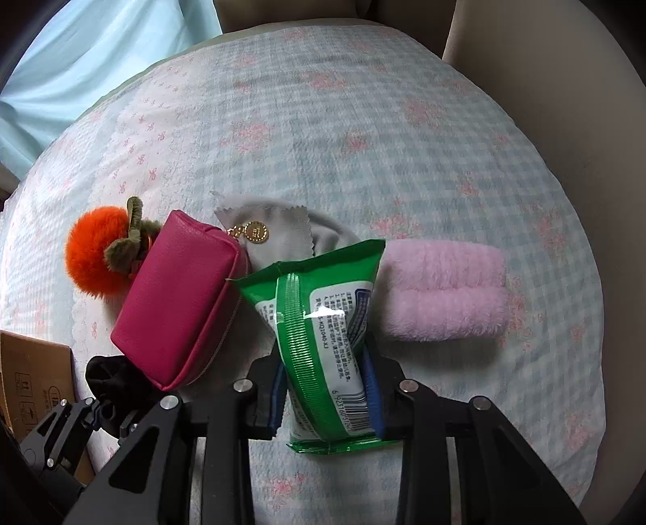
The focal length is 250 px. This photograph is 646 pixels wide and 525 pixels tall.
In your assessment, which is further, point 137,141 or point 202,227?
point 137,141

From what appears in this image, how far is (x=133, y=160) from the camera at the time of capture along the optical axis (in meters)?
0.20

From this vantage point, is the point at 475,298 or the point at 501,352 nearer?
the point at 475,298

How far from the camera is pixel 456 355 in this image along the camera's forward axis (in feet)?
0.44

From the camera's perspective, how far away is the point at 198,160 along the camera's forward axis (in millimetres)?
189

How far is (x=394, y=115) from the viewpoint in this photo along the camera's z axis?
19.2 centimetres

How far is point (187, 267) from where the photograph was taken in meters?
0.12

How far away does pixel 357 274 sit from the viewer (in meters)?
0.10

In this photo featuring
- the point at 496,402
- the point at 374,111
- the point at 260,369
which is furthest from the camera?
the point at 374,111

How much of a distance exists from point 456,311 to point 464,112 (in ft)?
0.76

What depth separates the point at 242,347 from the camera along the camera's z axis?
144 millimetres

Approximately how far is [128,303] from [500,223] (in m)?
0.27

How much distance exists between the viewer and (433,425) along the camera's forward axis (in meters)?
0.06

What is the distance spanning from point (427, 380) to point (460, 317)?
5.1 cm

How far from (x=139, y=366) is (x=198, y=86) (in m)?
0.34

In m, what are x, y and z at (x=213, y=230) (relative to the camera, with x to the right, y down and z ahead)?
(-0.064, -0.026, 0.133)

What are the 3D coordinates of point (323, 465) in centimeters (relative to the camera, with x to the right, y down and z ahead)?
(0.0, 11.6, 11.9)
